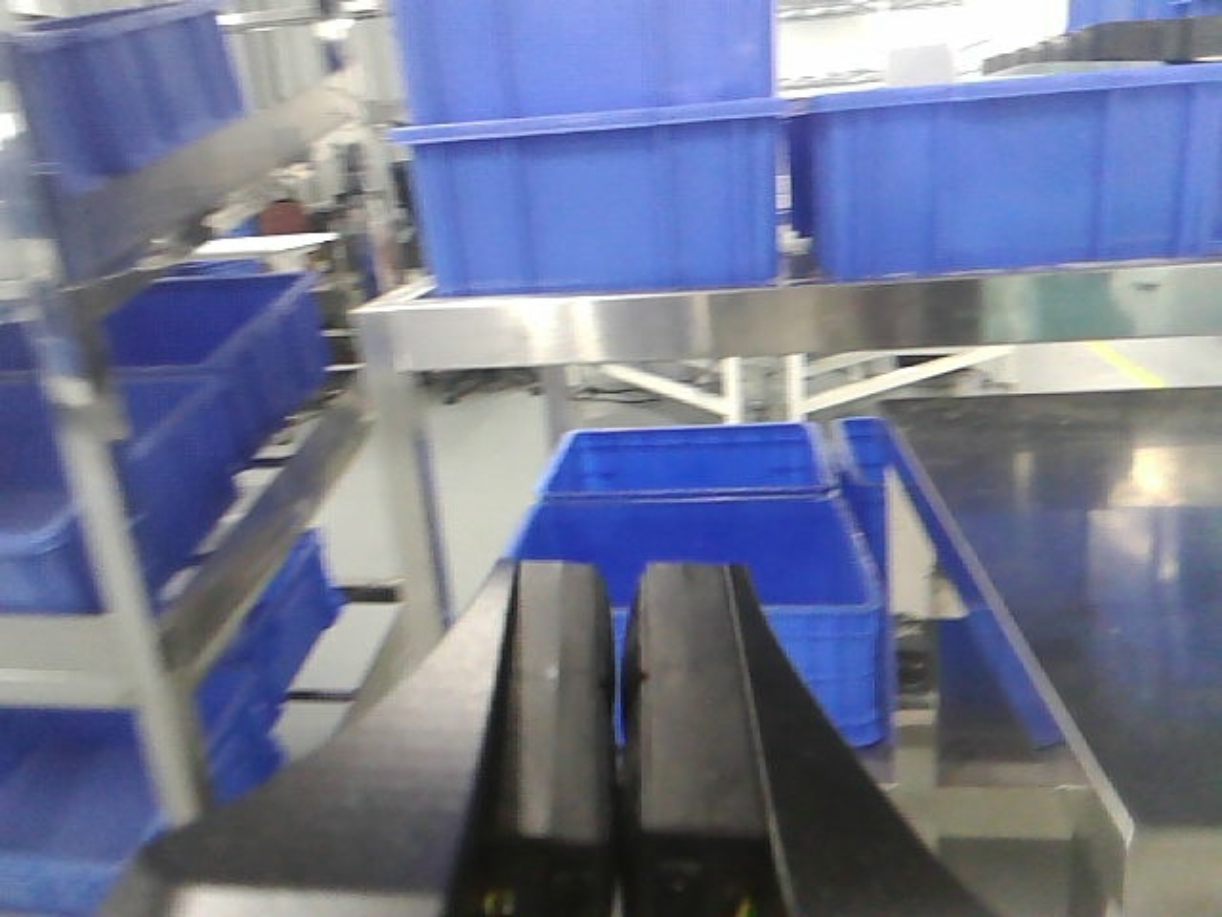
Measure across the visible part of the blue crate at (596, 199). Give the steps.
True span ≈ 31.9 cm
Endpoints: (419, 209), (773, 191)
Apparent span = √((773 - 419)² + (209 - 191)²) = 354 px
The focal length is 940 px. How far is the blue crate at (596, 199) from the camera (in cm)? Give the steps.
Depth = focal length · true span / apparent span = 940 · 31.9 / 354 = 84.7 cm
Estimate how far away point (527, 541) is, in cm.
120.7
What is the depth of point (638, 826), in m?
0.075
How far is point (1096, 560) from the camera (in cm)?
51.4
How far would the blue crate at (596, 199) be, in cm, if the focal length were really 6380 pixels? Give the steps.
Depth = focal length · true span / apparent span = 6380 · 31.9 / 354 = 574.9 cm
